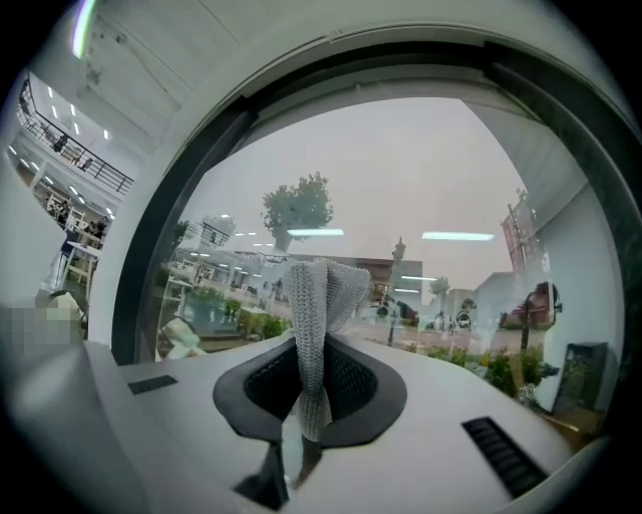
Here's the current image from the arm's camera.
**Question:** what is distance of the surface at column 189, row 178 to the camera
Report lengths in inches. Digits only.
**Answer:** 23.8

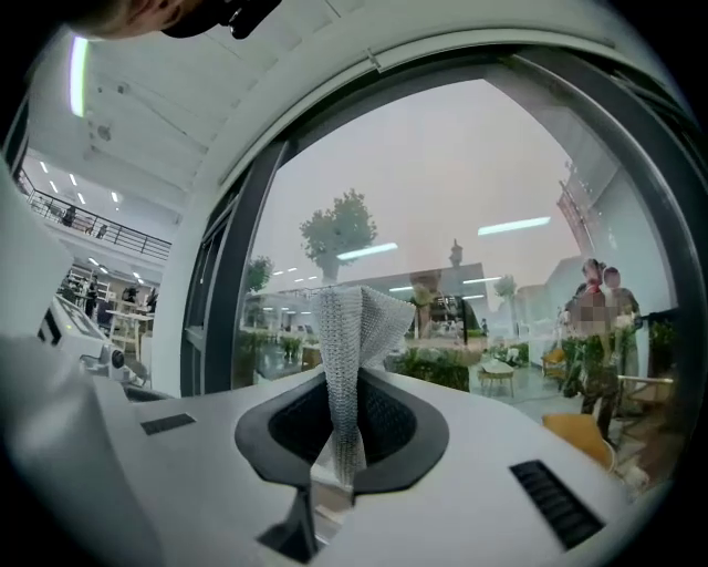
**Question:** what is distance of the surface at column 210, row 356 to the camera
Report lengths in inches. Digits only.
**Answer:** 21.3

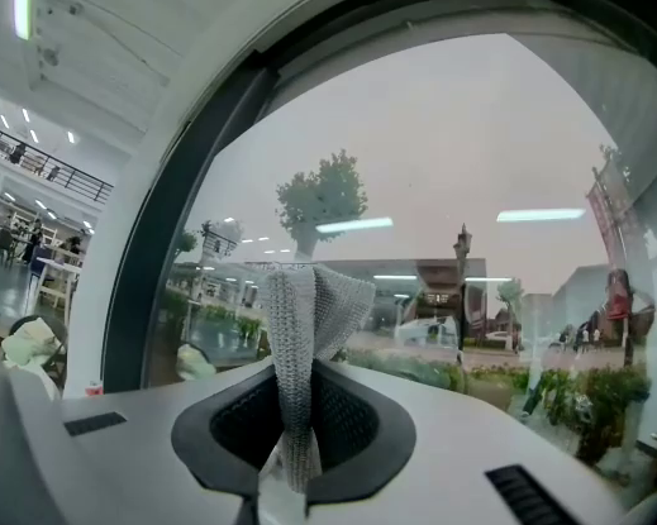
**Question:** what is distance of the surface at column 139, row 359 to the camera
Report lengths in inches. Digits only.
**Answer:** 15.0

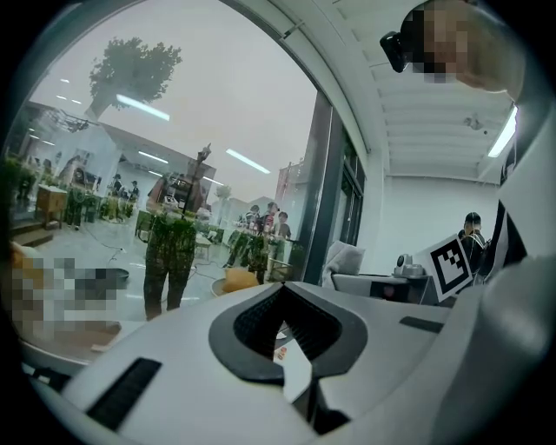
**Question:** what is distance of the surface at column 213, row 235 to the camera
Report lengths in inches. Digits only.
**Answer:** 24.3

